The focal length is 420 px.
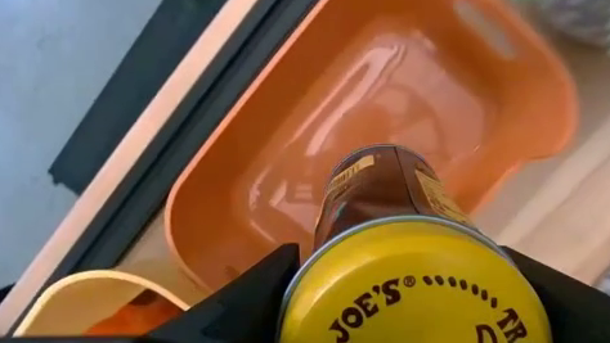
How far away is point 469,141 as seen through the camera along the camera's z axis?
207 millimetres

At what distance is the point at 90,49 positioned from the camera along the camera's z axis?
115.7 cm

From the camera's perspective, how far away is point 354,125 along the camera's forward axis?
0.703ft

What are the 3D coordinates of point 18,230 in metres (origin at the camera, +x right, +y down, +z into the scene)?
(-0.801, 0.169, 1.238)

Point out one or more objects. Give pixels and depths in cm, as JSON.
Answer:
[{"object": "yellow lid", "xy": [413, 324], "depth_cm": 6.4}]

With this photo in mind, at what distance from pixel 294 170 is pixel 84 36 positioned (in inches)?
45.21

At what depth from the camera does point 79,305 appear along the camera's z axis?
16.8 centimetres

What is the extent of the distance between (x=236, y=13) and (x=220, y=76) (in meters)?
0.034

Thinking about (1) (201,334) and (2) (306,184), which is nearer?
(1) (201,334)

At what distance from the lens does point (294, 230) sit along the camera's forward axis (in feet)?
0.736

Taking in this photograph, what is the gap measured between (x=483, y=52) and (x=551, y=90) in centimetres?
3.8

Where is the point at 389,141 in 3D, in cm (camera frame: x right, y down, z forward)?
(4.4, -1.5, 21.2)

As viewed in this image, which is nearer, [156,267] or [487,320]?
[487,320]

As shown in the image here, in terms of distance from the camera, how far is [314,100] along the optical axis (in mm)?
214

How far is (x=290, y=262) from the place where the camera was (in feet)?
0.303

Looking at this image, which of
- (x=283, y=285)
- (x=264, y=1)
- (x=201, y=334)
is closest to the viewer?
(x=201, y=334)

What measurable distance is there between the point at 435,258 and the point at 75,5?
1328 mm

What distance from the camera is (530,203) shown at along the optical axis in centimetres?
20.8
